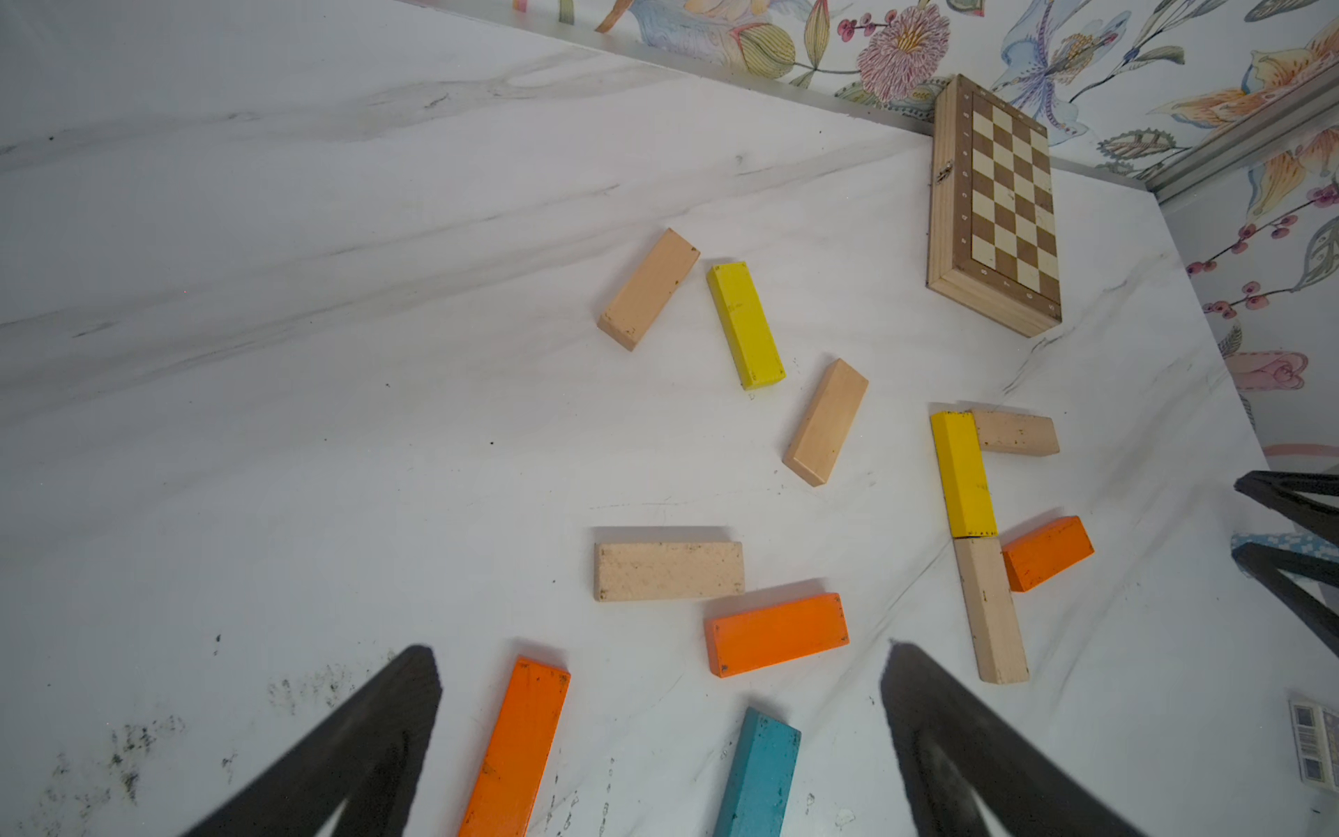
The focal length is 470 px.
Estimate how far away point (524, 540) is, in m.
0.26
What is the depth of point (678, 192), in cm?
36.9
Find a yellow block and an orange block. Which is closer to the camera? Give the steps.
Yellow block: pixel (760, 367), depth ≈ 32.7 cm
Orange block: pixel (504, 794), depth ≈ 21.7 cm
Compare the depths: 21.7 < 32.7
Closer: orange block
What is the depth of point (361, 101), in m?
0.31
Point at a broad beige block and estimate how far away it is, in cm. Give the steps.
Pixel: (639, 570)
Edges: (596, 572), (744, 570)
Size in pixels = √((744 - 596)² + (572 - 570)²) = 148 px
Actual size ≈ 8.8 cm
Depth = focal length · actual size / size in pixels = 470 · 8.8 / 148 = 27.9 cm
